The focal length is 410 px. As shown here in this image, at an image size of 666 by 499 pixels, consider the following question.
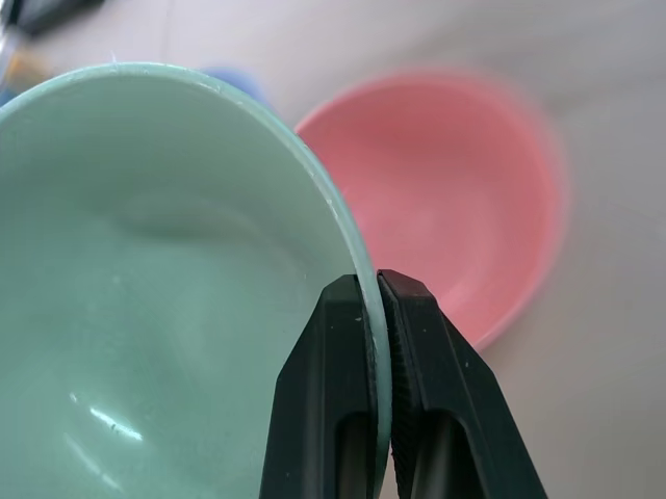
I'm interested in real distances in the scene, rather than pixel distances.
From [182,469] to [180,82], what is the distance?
0.372 feet

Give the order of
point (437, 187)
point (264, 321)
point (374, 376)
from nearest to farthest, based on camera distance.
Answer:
point (374, 376) < point (264, 321) < point (437, 187)

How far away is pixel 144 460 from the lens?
131mm

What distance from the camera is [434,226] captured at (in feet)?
0.708

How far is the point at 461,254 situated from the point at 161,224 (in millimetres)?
140

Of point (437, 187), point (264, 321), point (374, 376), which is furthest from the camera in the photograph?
point (437, 187)

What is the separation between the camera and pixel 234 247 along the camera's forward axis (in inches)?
4.74

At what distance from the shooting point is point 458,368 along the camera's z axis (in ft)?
0.208

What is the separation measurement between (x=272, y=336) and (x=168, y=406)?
1.76 inches

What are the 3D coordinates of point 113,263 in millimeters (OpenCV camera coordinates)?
(-70, 3, 132)

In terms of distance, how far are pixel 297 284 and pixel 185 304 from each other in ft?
0.129

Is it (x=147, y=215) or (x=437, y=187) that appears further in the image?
(x=437, y=187)

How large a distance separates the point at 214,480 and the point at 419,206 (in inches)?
6.27

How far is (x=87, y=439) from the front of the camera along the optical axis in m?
0.133

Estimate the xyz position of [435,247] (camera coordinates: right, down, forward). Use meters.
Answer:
(0.053, -0.003, 0.212)

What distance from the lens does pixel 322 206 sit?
3.12 inches

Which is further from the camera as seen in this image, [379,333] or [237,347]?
[237,347]

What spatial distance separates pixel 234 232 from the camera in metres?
0.119

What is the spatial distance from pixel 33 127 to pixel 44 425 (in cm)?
9.5

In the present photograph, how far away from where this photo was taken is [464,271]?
0.656ft

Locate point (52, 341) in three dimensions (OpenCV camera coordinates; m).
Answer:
(-0.091, 0.029, 0.134)

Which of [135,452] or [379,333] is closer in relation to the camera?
[379,333]

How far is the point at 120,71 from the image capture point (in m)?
0.083
